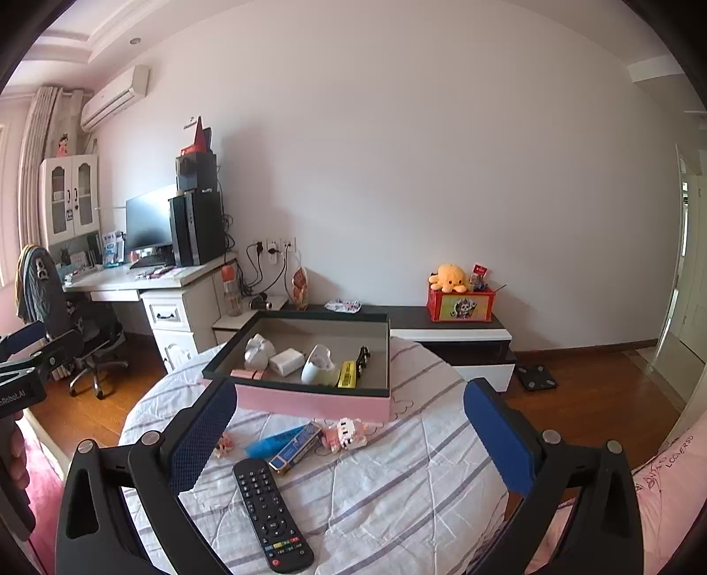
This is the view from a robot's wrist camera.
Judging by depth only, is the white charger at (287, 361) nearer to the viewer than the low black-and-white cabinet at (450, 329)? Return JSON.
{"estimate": true}
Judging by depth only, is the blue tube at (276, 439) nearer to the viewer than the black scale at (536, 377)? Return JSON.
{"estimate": true}
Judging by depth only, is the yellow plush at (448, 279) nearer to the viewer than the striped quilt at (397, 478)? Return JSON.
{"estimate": false}
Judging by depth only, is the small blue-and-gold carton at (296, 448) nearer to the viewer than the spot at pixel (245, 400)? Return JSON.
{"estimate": true}
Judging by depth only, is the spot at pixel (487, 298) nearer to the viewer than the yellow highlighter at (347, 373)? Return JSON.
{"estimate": false}
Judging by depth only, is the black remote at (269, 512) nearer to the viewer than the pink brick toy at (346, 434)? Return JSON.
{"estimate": true}
